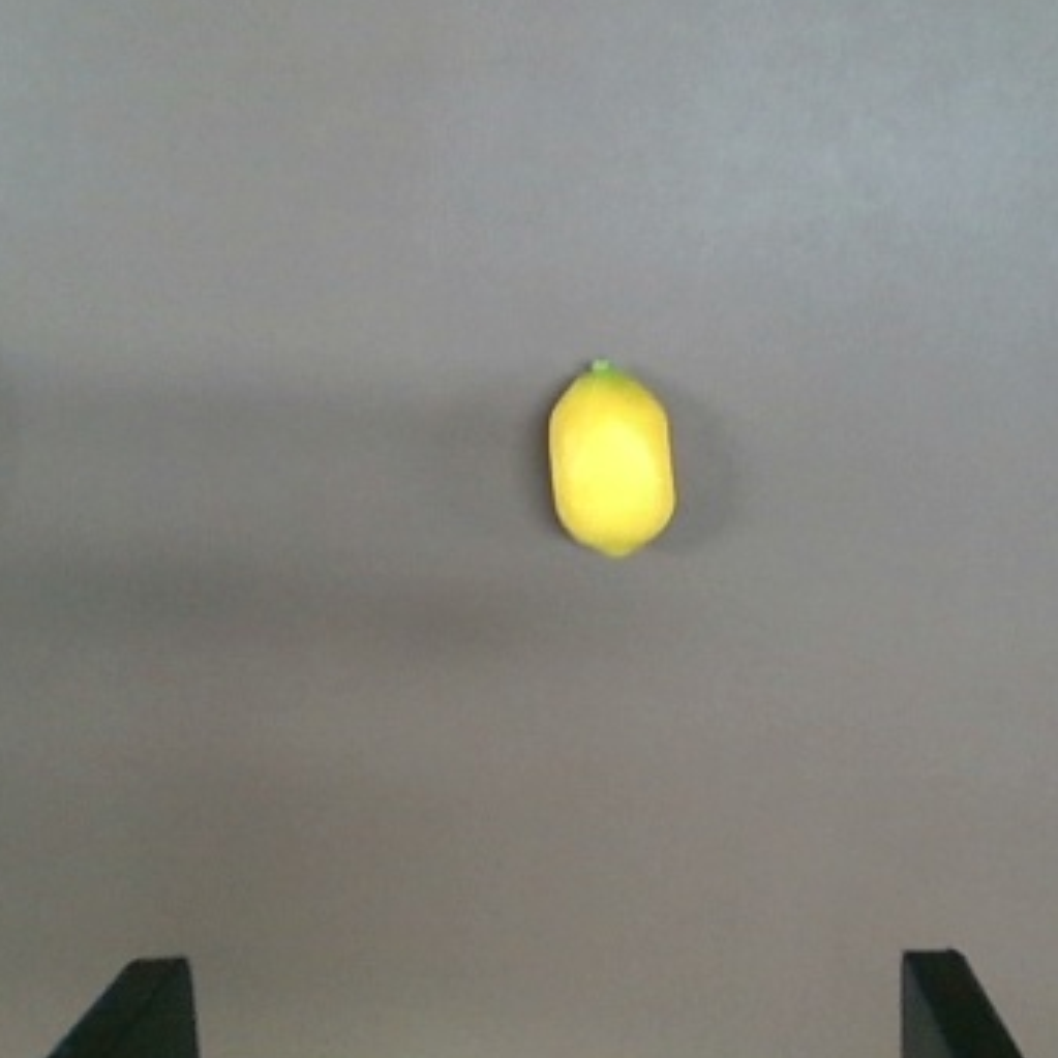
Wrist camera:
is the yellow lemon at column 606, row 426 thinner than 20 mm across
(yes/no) no
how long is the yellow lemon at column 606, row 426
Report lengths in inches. Estimated 3.6 in.
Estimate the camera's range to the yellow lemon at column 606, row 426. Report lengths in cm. I'd estimate 54.1 cm.
